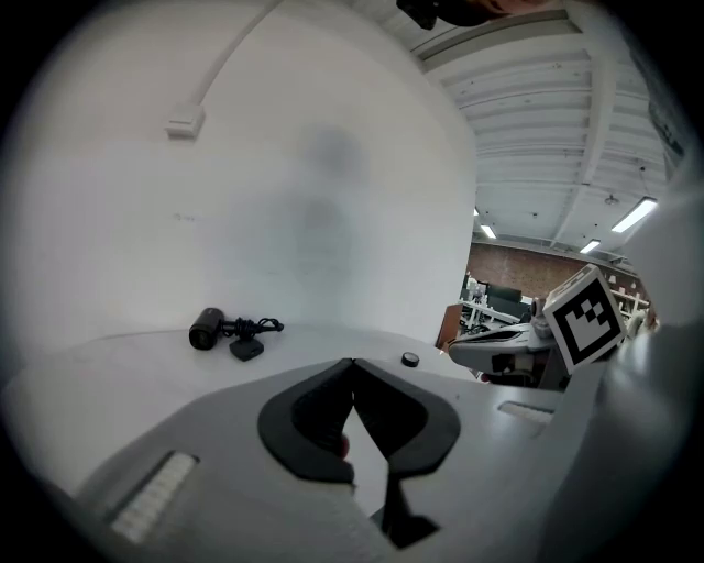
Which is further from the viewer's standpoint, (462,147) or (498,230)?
(498,230)

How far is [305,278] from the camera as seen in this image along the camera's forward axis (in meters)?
0.547

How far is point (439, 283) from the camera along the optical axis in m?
1.128

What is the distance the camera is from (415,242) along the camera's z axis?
853 mm

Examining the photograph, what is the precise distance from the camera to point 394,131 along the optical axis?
24.20 inches

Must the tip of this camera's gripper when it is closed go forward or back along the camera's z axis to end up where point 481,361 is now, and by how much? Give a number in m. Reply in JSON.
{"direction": "forward", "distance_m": 0.030}

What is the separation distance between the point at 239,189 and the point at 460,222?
4.793 ft

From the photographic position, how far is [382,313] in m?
0.815

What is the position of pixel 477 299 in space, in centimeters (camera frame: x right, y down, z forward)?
(259.3, 38.6, 290.5)

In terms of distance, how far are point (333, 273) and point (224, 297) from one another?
367 mm

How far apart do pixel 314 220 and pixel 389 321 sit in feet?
2.093

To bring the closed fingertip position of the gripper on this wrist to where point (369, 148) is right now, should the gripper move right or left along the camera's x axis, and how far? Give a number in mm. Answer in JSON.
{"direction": "right", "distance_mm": 64}

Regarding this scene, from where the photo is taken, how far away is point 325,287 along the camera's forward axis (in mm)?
597

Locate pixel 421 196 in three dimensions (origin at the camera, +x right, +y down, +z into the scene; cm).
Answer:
(38.7, -46.5, 81.2)

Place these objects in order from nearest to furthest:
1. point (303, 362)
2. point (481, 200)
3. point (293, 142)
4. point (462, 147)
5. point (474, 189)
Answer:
point (303, 362) → point (293, 142) → point (462, 147) → point (474, 189) → point (481, 200)

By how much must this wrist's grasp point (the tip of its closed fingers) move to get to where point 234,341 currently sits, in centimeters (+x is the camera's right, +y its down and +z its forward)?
(-30.6, 10.2, 25.0)

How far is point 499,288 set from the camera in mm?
2596

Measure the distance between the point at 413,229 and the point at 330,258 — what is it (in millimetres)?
500

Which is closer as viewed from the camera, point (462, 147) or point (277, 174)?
point (277, 174)

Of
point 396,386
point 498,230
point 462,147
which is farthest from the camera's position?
point 498,230

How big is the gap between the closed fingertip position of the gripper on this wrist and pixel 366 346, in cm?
41.8

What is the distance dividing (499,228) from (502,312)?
2793 mm

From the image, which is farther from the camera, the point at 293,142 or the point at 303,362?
the point at 293,142

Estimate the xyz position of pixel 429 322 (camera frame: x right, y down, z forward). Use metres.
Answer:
(0.594, 0.319, 1.171)

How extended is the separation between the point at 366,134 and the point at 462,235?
1152 millimetres

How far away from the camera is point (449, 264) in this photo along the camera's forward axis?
1.173 m

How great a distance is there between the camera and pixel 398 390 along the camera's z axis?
0.067m
